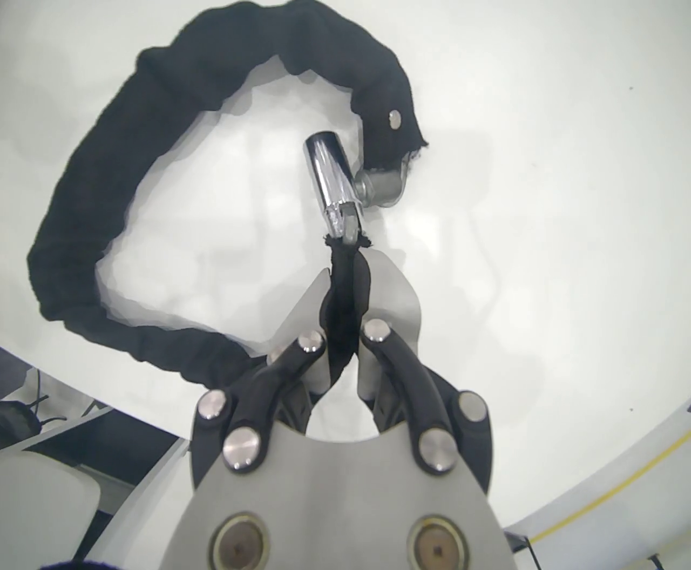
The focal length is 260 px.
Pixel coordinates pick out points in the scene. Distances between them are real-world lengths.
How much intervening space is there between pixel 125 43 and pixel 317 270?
0.143m

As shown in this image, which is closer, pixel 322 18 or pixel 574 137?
pixel 322 18

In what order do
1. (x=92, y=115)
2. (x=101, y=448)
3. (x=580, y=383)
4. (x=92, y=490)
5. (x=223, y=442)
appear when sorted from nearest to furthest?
(x=223, y=442) < (x=92, y=115) < (x=580, y=383) < (x=92, y=490) < (x=101, y=448)

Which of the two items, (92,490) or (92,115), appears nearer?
(92,115)

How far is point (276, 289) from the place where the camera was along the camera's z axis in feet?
0.511

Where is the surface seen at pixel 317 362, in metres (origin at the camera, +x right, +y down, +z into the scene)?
(-0.008, 0.027, 0.079)

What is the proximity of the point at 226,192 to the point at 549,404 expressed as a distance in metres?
0.272

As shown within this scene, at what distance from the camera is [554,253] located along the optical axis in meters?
0.146

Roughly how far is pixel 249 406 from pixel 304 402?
20 mm

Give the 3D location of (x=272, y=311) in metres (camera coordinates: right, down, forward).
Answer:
(-0.045, 0.023, 0.162)

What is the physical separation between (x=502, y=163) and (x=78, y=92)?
21.5 centimetres

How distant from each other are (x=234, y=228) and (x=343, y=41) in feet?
0.326

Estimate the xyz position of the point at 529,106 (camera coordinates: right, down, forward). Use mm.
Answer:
(88, -80, 117)

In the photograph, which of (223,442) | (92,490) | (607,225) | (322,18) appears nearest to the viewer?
(223,442)

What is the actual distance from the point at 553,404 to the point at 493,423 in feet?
0.157

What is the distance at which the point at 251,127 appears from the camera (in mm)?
122

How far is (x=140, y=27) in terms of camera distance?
0.342 ft

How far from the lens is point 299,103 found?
4.65 inches

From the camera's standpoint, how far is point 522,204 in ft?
0.445

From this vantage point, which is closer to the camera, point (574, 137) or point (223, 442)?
point (223, 442)

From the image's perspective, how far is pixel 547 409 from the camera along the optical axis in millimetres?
195

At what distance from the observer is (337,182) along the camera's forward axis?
10.5cm

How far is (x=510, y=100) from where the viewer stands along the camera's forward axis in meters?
0.117
